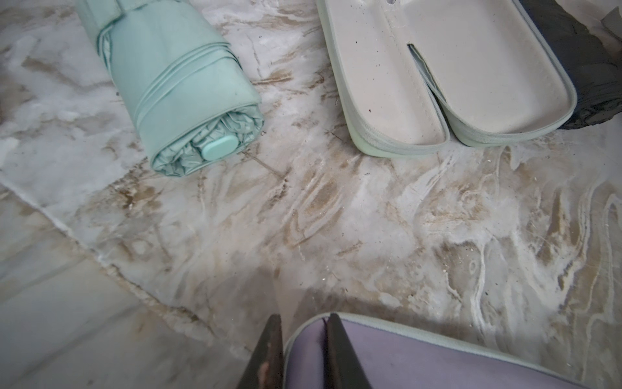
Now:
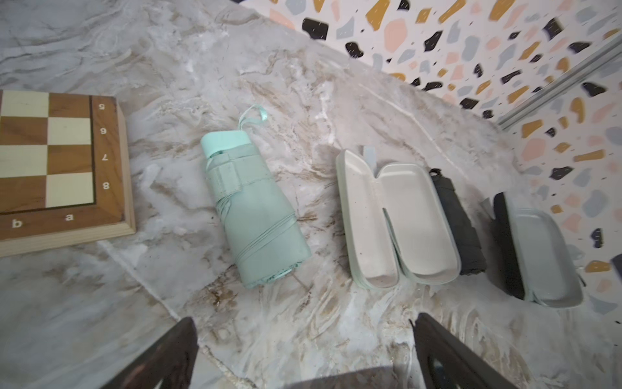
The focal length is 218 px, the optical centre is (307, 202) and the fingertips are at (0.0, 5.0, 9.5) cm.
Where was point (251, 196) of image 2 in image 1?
[143, 27]
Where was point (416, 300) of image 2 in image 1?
[485, 177]
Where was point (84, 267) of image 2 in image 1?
out of view
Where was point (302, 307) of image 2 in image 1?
[273, 202]
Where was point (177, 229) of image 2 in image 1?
[63, 114]
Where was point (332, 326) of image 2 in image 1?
[328, 225]
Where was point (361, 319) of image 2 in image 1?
[382, 212]
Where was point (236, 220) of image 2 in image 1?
[121, 66]
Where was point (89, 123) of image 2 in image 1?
out of view
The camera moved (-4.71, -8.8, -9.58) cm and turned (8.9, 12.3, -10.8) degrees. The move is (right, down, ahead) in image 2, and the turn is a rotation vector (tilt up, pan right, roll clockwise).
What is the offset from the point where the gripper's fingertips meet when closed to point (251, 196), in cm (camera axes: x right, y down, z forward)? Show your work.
Match in image 1: (143, 27)
Lens distortion: small
Corrected for the turn = (143, 27) rotated by (-8.9, -12.3, 10.8) degrees = (122, 20)
Parallax in y = 20 - 196 = -176 px
Pixels from centre = 20 - 202 = -182 px
Depth = (focal length * move down - pixels from centre * move ahead) / parallax = (218 * (-8.8) - (-182) * (-9.58)) / (-176) = (-1918.4 - 1743.56) / (-176) = -3661.96 / (-176) = 20.8 cm
Right of the camera = (x - centre x) * depth / focal length = (251 - 307) * 20.8 / 218 = -5.3 cm
Down from the camera = (y - centre y) * depth / focal length = (196 - 202) * 20.8 / 218 = -0.6 cm
Offset = (right, down, depth) - fingertips = (-5.3, -0.6, 20.8) - (0.0, 5.0, 9.5) = (-5.3, -5.6, 11.3) cm
Would the fingertips close on that exact spot? no
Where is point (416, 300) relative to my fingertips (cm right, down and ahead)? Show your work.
Match in image 1: (485, 177)
Lens distortion: small, but non-square pixels can throw off triangulation
Depth: about 28.9 cm
Right of the camera: about 14.5 cm
Down from the camera: about 12.1 cm
Offset = (right, down, depth) - fingertips = (14.5, 12.1, 28.9) - (0.0, 5.0, 9.5) = (14.5, 7.1, 19.4) cm
Would the fingertips close on that exact spot? no
